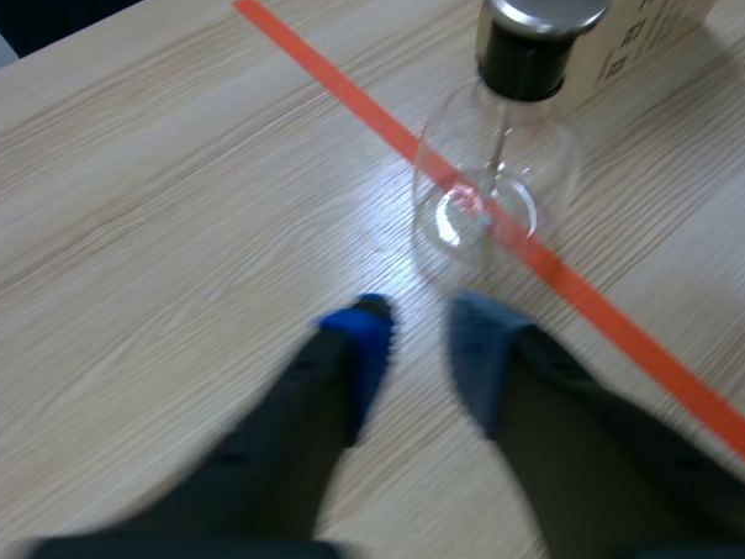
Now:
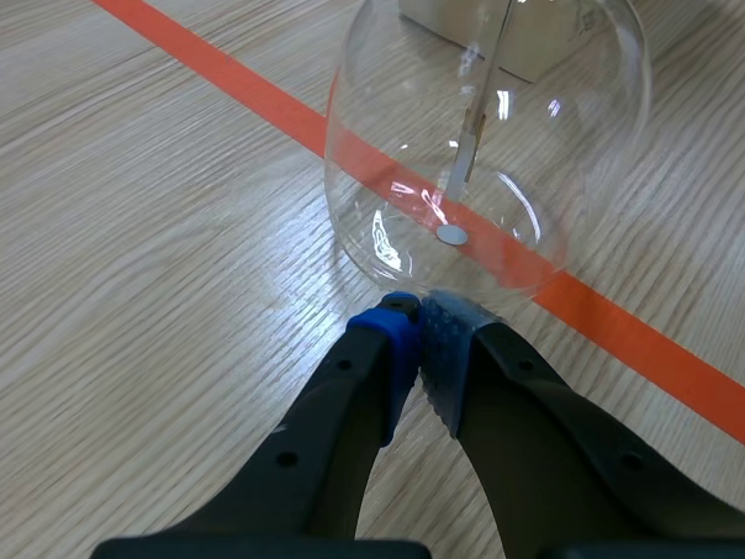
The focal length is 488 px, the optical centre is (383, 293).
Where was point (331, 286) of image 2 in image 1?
[410, 244]
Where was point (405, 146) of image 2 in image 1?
[463, 162]
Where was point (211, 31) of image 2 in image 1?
[351, 68]
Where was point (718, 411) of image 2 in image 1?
[616, 335]
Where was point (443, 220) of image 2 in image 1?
[480, 210]
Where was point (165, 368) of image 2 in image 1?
[322, 277]
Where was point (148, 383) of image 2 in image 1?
[314, 283]
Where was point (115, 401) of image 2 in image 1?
[298, 290]
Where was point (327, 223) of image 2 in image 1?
[411, 207]
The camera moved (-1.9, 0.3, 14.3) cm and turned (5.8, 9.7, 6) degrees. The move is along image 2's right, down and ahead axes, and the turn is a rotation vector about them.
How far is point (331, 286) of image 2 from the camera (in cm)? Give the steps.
Same point in image 1: (410, 244)
Lens distortion: small
Without the rotation = (410, 244) rotated by (-5.8, -9.7, -6) degrees = (325, 295)
Disparity in y = 295 - 286 = 9 px, too small to triangulate
Depth ≈ 17.5 cm
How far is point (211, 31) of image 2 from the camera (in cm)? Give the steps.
Same point in image 1: (351, 68)
Lens distortion: small
Without the rotation = (351, 68) rotated by (-5.8, -9.7, -6) degrees = (249, 129)
Disparity in y = 129 - 31 = 98 px
Pixels from centre = 129 - 293 = -164 px
Depth = (focal length × move down - pixels from centre × move ahead) / disparity = (488 × 0.3 - (-164) × 14.3) / 98 = (146.4 - (-2345.2)) / 98 = 2491.6 / 98 = 25.4 cm
